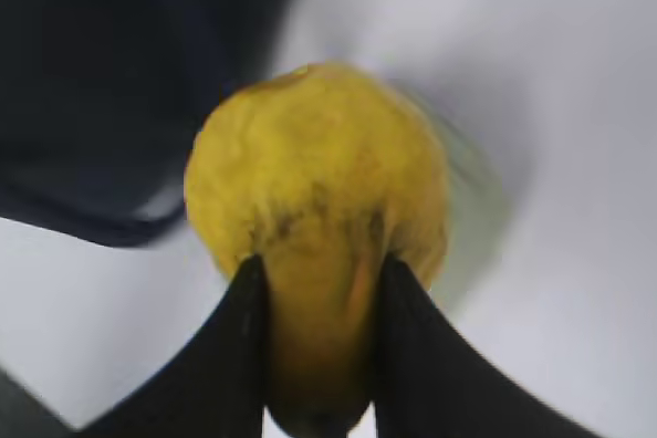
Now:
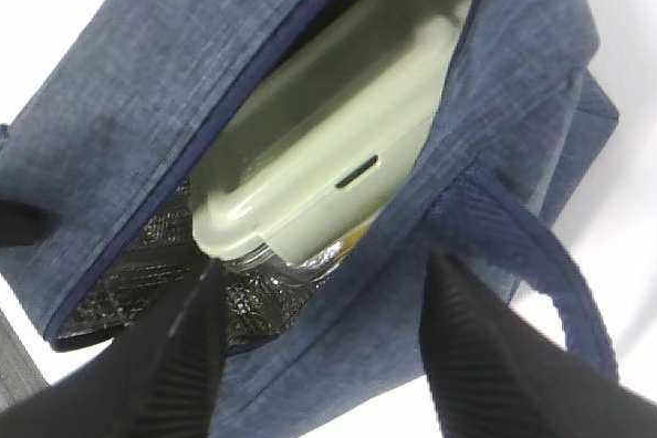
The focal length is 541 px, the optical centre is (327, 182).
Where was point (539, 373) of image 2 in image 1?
on the gripper
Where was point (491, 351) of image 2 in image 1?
on the gripper
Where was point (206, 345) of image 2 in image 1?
on the gripper
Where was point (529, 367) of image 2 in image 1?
on the gripper
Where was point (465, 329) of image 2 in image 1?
on the gripper
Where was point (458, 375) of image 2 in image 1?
on the gripper
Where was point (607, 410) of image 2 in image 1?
on the gripper
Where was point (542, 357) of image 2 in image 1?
on the gripper
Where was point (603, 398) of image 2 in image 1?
on the gripper
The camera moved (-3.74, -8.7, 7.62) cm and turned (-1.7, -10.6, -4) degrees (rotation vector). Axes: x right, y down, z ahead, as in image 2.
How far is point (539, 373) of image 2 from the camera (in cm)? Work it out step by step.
Same point in image 1: it moves with the camera, so can't triangulate
Estimated depth: about 7.5 cm
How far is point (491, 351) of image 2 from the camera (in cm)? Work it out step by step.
Same point in image 1: it moves with the camera, so can't triangulate
Estimated depth: about 8.2 cm
